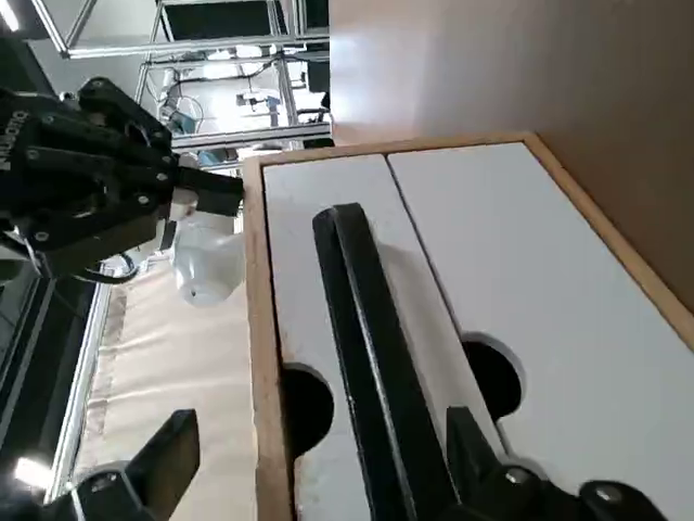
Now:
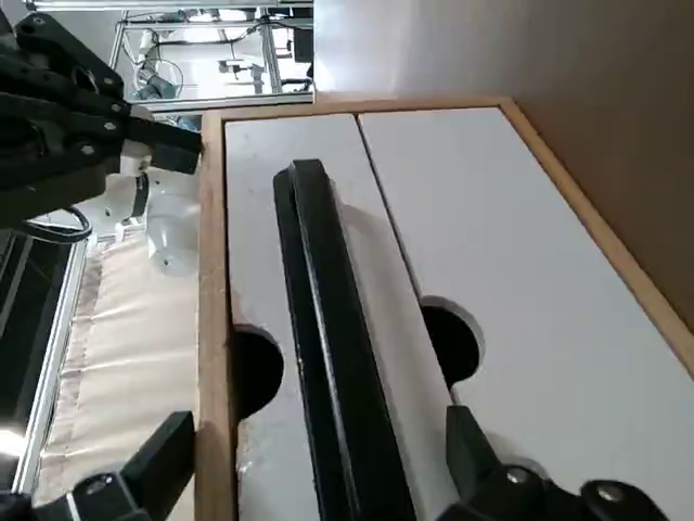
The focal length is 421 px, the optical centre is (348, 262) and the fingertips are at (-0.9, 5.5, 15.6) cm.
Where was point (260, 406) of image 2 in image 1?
[314, 443]
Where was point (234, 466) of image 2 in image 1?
[293, 503]
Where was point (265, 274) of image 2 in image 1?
[310, 313]
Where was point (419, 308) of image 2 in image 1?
[459, 343]
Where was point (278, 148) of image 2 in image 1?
[314, 190]
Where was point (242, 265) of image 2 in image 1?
[287, 305]
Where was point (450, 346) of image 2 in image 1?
[493, 381]
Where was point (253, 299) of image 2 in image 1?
[300, 337]
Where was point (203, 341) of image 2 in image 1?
[256, 379]
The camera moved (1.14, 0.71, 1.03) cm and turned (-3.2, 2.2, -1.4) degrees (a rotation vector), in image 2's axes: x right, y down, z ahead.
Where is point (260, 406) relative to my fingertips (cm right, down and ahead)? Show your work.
In image 1: (314, 443)
Lens distortion: small
With the camera's turn undone = (314, 443) rotated by (3.2, -2.2, 1.4) degrees = (295, 415)
Disparity in x = 295 - 260 = 35 px
Pixels from centre = 295 - 348 = -53 px
Depth = (focal length * move right - pixels from centre * move ahead) / disparity = (421 * 1.14 - (-53) * 1.03) / 35 = (479.94 - (-54.59)) / 35 = 534.53 / 35 = 15.3 cm
Right of the camera = (x - centre x) * depth / focal length = (260 - 348) * 15.3 / 421 = -3.2 cm
Down from the camera = (y - centre y) * depth / focal length = (406 - 262) * 15.3 / 421 = 5.2 cm
Offset = (right, down, depth) - fingertips = (-3.2, 5.2, 15.3) - (-0.9, 5.5, 15.6) = (-2.3, -0.3, -0.3) cm
Between the fingers? maybe
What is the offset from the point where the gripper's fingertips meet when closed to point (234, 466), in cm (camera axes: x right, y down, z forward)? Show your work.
In image 1: (293, 503)
Lens distortion: small
With the camera's turn undone = (293, 503) rotated by (3.2, -2.2, 1.4) degrees = (273, 472)
Disparity in x = 273 - 234 = 39 px
Pixels from centre = 273 - 348 = -75 px
Depth = (focal length * move right - pixels from centre * move ahead) / disparity = (421 * 1.14 - (-75) * 1.03) / 39 = (479.94 - (-77.25)) / 39 = 557.19 / 39 = 14.3 cm
Right of the camera = (x - centre x) * depth / focal length = (234 - 348) * 14.3 / 421 = -3.9 cm
Down from the camera = (y - centre y) * depth / focal length = (466 - 262) * 14.3 / 421 = 6.9 cm
Offset = (right, down, depth) - fingertips = (-3.9, 6.9, 14.3) - (-0.9, 5.5, 15.6) = (-3.0, 1.4, -1.3) cm
Between the fingers? maybe
